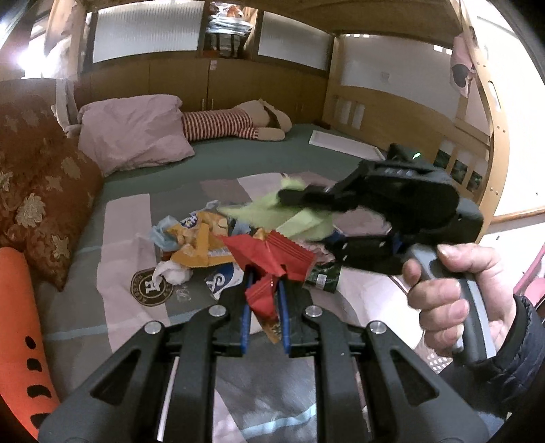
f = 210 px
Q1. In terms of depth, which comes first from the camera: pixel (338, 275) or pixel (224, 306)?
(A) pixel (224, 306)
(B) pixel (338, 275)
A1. (A)

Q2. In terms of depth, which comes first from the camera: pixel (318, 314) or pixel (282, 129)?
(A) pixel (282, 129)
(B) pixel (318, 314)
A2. (B)

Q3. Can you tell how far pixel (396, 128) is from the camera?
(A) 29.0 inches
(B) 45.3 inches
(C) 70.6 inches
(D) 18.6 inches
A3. (B)

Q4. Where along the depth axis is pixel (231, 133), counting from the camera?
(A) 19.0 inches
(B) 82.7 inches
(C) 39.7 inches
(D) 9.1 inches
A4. (C)

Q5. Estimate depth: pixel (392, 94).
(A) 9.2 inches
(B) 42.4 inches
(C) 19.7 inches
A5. (B)

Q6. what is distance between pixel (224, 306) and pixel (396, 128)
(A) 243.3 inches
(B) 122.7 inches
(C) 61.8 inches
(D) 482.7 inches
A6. (C)

